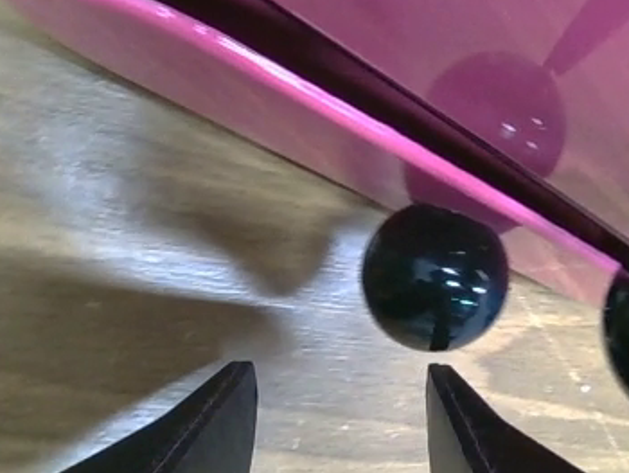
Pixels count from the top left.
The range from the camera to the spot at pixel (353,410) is 0.182 m.
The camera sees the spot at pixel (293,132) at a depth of 0.132 m.
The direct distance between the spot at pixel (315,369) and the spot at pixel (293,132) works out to 0.067 m.
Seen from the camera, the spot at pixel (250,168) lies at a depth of 0.158 m.
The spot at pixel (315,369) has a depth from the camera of 0.174 m.
